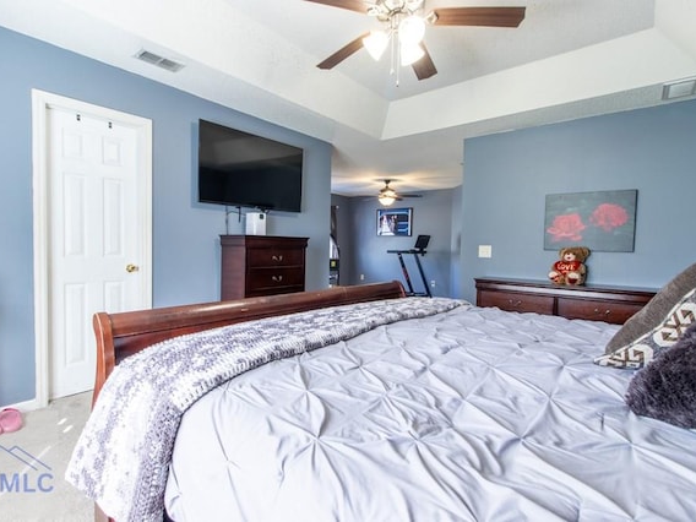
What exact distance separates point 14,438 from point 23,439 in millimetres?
64

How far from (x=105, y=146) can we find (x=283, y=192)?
1.64 m

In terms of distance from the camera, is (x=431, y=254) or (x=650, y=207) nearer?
(x=650, y=207)

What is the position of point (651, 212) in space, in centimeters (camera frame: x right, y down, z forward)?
(263, -42, 326)

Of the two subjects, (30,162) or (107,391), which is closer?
(107,391)

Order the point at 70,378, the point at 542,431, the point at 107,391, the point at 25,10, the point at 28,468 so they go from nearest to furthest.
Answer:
the point at 542,431 → the point at 107,391 → the point at 28,468 → the point at 25,10 → the point at 70,378

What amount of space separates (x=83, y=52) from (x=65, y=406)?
7.96 ft

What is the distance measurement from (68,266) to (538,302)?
3872mm

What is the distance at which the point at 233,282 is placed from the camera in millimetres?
3259

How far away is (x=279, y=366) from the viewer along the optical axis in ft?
3.61

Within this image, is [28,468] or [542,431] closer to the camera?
[542,431]

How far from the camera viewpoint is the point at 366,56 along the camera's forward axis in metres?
3.10

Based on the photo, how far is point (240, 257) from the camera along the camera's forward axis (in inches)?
126

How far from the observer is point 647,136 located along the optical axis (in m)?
3.26

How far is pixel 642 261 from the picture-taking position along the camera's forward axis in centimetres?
329

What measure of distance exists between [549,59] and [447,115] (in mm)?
951

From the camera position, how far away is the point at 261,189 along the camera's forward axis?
12.0 feet

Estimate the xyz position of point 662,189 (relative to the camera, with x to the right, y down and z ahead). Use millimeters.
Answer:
(2689, -615, 3218)

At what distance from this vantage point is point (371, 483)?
2.08 feet

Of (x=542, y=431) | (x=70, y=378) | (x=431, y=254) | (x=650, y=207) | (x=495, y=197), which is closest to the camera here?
(x=542, y=431)

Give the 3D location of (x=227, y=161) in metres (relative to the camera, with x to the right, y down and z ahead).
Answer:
(-1.11, -0.92, 3.35)

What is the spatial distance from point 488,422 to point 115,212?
9.76ft

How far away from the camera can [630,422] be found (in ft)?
2.75
